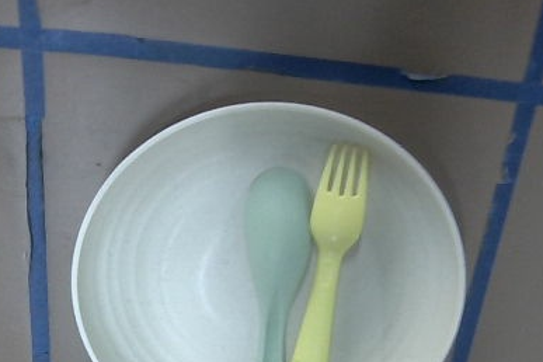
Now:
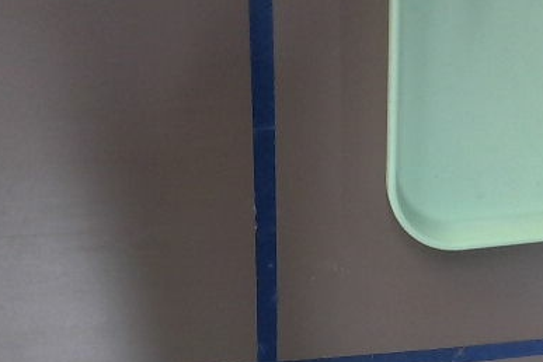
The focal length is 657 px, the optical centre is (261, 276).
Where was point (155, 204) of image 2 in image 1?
out of view
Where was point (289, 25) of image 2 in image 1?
out of view
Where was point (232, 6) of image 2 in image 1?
out of view
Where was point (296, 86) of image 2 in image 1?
out of view
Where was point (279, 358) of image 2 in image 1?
out of view
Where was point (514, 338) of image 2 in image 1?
out of view
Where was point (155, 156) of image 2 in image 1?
out of view
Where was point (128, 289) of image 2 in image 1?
out of view
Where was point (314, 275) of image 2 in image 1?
out of view
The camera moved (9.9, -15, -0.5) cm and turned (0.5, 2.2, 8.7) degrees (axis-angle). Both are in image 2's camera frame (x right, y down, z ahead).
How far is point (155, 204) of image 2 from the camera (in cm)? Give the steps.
Same point in image 1: out of view, so can't triangulate
Estimated depth ≈ 28.7 cm
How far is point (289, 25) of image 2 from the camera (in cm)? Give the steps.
Same point in image 1: out of view, so can't triangulate
Estimated depth ≈ 26.5 cm
